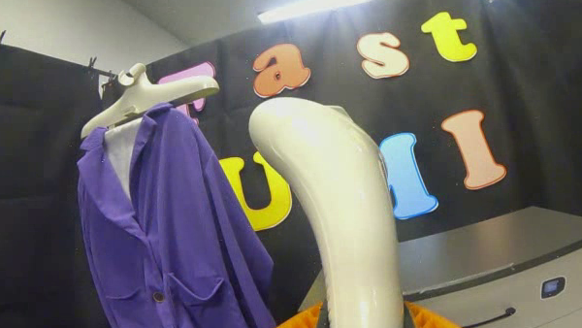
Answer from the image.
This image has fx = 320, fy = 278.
### In this picture, how far from the camera is the spot at pixel (565, 190)?
67.4 centimeters.

### How far is it from the spot at pixel (558, 81) over to the spot at pixel (365, 318)?
97.2 centimeters.

### Tell me which of the spot at pixel (558, 81) and the spot at pixel (365, 318) sits nearer to the lens.
The spot at pixel (365, 318).

### Next, the distance between the spot at pixel (537, 149) and the spot at pixel (178, 69).
141.2 centimeters.

### Measured from the camera, is the spot at pixel (537, 149) farther than the spot at pixel (178, 69)?
No.

### what depth is the spot at pixel (395, 121) at
99.2 centimeters.

